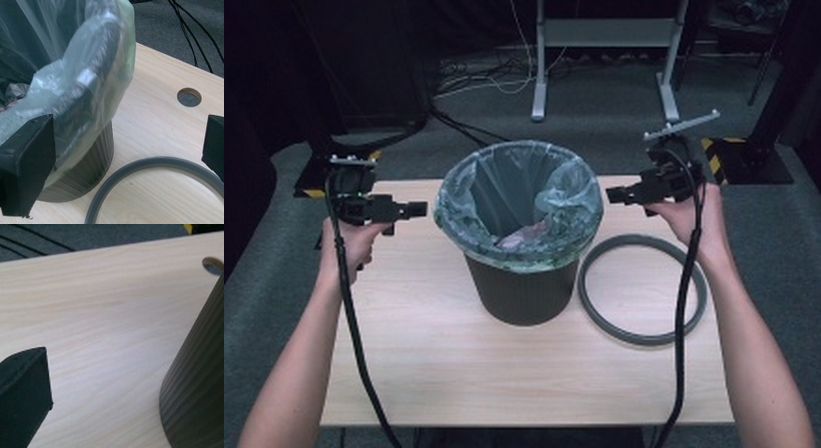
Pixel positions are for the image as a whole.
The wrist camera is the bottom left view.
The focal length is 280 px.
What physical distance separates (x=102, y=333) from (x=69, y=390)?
0.09m

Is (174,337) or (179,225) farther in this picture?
(179,225)

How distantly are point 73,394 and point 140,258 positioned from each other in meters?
0.27

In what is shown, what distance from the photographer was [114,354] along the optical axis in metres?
0.37

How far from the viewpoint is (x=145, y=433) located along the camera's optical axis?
315 mm

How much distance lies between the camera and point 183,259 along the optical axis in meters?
0.50

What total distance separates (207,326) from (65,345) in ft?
0.69

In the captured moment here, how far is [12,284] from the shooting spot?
0.41m

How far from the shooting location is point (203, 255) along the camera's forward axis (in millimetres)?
515

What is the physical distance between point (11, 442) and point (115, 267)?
41.1 centimetres

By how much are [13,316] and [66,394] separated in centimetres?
12.8

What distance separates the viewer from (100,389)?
0.34 m

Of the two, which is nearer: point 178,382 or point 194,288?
point 178,382

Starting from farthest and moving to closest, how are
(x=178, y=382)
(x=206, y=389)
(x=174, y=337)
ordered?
(x=174, y=337), (x=178, y=382), (x=206, y=389)

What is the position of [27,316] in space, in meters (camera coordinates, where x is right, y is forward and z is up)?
(-0.108, 0.381, 0.025)

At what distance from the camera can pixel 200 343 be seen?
0.22 m

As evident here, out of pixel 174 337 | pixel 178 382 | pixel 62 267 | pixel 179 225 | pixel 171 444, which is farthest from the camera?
pixel 179 225

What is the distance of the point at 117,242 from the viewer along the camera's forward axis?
1.47m

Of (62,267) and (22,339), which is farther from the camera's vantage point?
(62,267)

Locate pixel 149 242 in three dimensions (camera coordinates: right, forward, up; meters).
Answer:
(0.069, 0.509, 0.169)

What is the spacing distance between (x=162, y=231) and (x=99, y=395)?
57.20 inches

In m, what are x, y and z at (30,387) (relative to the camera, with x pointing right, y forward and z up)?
(-0.023, 0.084, -0.015)

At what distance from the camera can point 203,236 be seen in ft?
1.81
